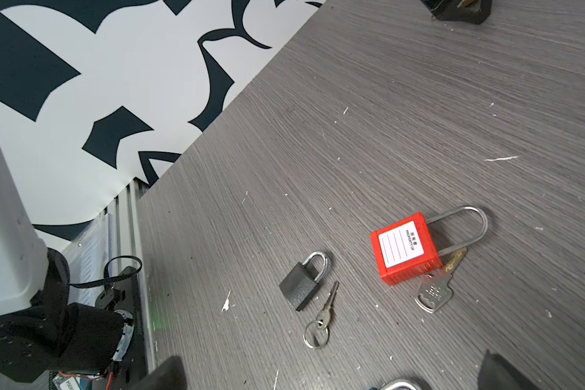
Prompt: If the goal is to get the small key @ x=434, y=292 nearer the photo's vertical midline, should I tap its left or right side?
Response: right

Prompt: Nudging the small key @ x=434, y=292 sideways with fingers on its right side in the camera's view: away from the gripper or toward the gripper?
Response: toward the gripper

